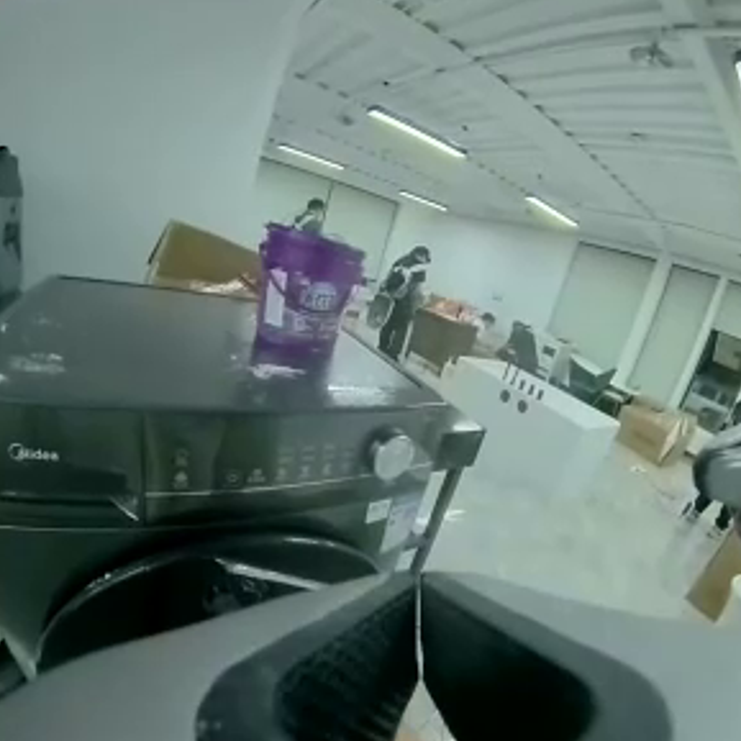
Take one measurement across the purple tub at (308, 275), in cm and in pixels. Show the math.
Physical size ≈ 13.4 cm
Edge pixels: (262, 285), (343, 310)
Apparent size = √((343 - 262)² + (310 - 285)²) = 85 px
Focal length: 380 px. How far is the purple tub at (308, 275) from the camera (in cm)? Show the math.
Depth = focal length · physical size / apparent size = 380 · 13.4 / 85 = 59.9 cm
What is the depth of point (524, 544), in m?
2.16
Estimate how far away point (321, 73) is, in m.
3.38
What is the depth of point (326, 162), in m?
5.20
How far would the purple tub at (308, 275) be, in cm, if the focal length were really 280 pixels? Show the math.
Depth = focal length · physical size / apparent size = 280 · 13.4 / 85 = 44.1 cm
